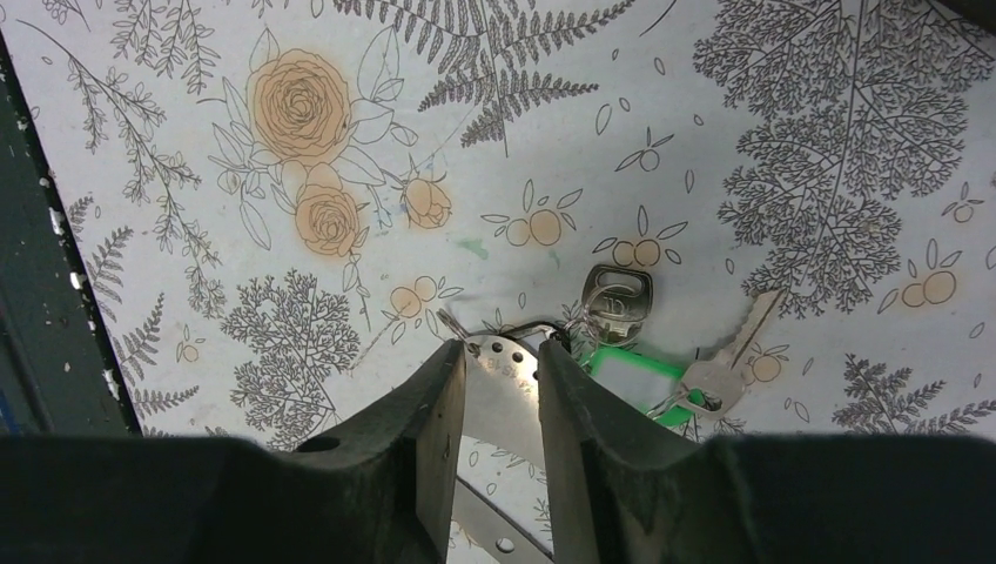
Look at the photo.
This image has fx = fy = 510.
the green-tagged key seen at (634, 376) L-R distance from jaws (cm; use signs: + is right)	5
